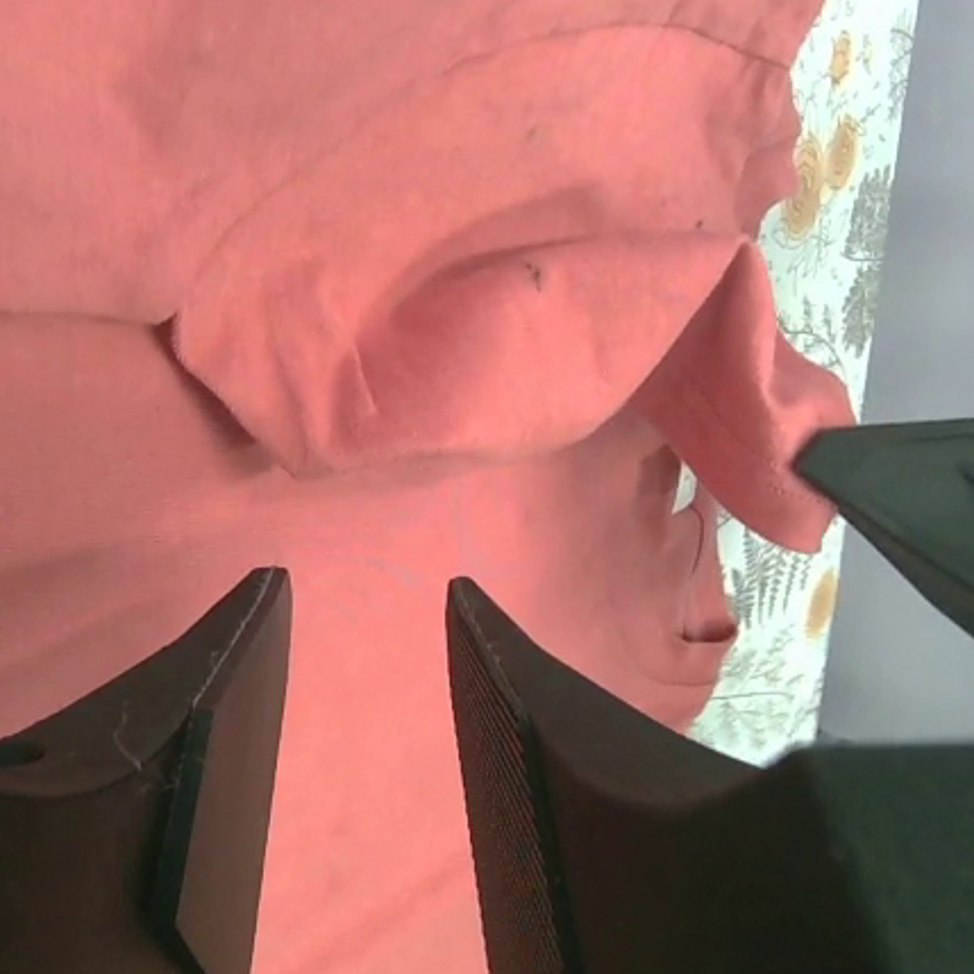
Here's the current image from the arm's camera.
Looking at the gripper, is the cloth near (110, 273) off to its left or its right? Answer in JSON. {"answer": "left"}
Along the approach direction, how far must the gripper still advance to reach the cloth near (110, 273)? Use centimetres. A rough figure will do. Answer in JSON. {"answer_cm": 4}
